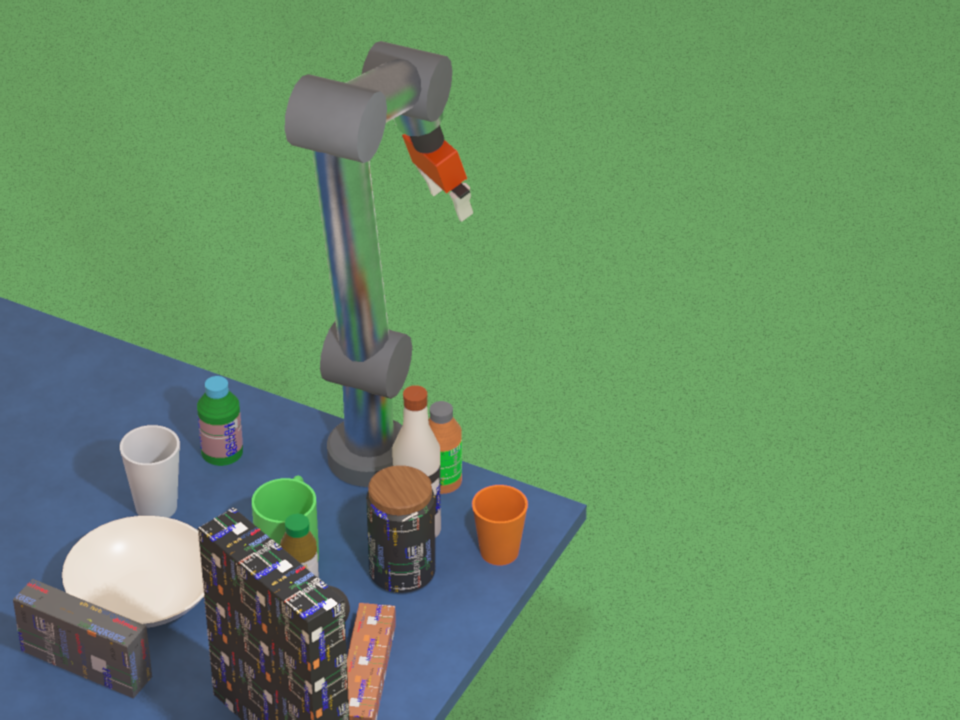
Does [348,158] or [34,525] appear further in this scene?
[34,525]

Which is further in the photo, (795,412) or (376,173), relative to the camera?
(376,173)

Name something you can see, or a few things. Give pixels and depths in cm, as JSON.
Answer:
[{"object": "cup", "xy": [152, 469], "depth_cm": 328.2}, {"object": "jar", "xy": [401, 529], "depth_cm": 317.6}]

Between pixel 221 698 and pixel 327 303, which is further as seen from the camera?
pixel 327 303

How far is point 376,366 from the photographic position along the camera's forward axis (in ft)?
10.76

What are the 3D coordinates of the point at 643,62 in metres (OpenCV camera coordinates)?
(0.350, -0.636, 5.520)

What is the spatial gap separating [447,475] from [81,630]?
550 millimetres

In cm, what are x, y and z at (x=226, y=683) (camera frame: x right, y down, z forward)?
(-30.2, 38.6, 307.7)

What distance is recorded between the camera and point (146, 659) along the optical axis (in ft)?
10.22

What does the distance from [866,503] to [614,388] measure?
52.2cm

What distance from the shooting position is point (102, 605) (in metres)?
3.23

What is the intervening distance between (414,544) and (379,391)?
21.9 centimetres

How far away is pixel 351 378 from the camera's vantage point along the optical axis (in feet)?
10.83

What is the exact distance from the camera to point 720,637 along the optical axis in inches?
166.58

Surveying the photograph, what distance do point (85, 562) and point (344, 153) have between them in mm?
657

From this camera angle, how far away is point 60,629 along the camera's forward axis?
3107 mm

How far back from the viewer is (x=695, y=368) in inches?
187.00

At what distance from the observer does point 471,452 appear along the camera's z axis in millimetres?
4574
